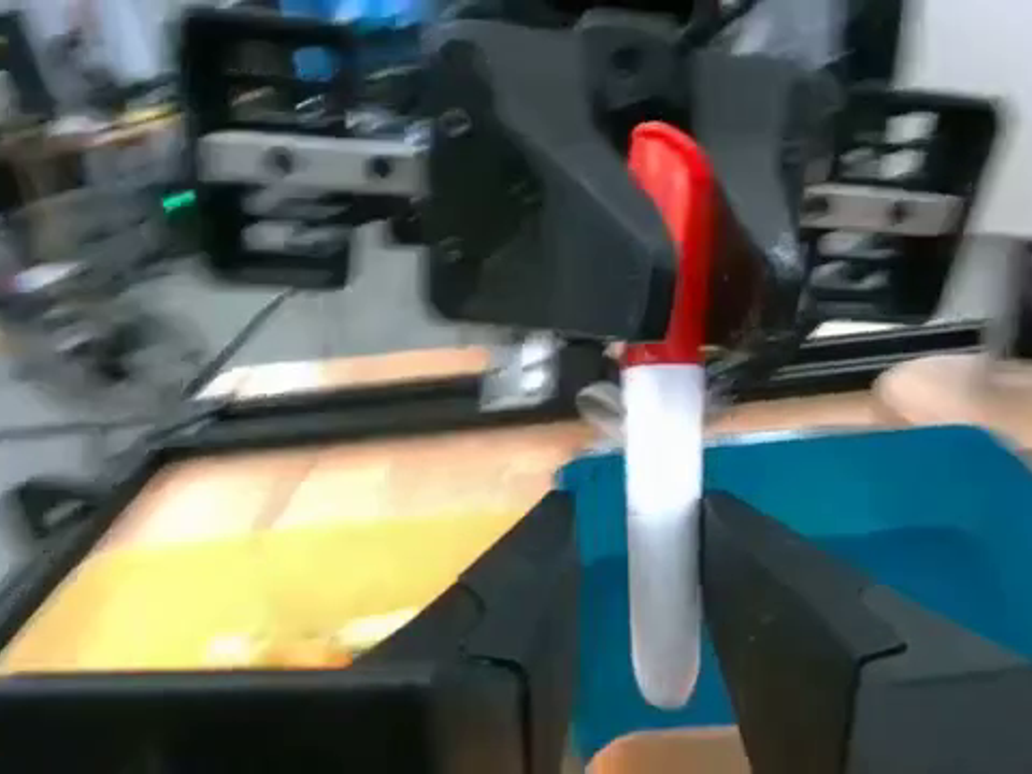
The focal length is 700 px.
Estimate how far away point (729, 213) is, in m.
0.097
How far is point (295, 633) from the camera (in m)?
0.368
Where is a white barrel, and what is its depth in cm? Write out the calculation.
Location: (665, 517)
Endpoints: (624, 413), (702, 416)
Size in the image = √((702 − 624)² + (416 − 413)²) = 78 px
Real size ≈ 1.1 cm
Distance from the camera = focal length × real size ÷ size in the image = 700 × 1.1 ÷ 78 = 9.9 cm
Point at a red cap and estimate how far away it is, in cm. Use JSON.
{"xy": [671, 216], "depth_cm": 9.9}
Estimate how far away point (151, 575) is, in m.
0.382
